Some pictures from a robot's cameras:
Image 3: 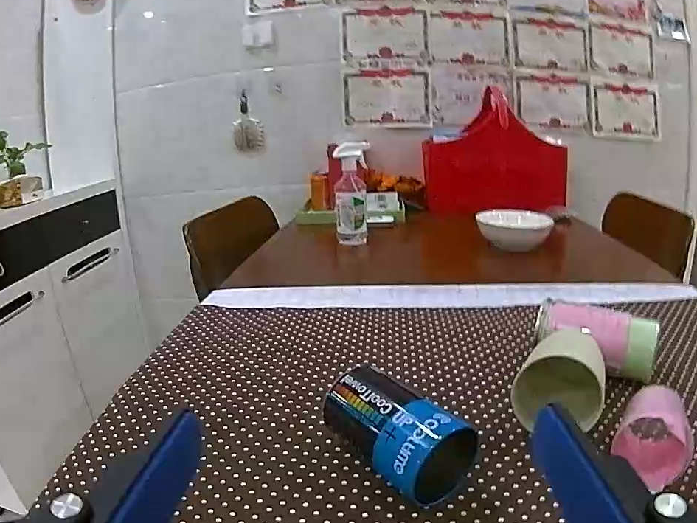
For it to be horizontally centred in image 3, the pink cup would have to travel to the left.
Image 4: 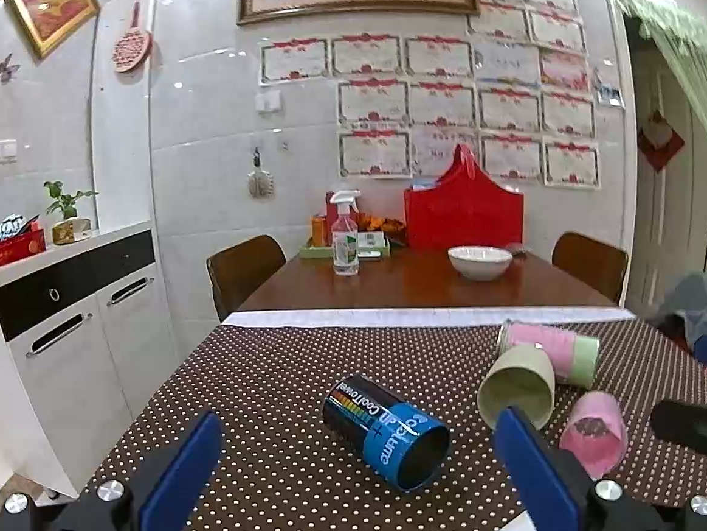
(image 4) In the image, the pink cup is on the right.
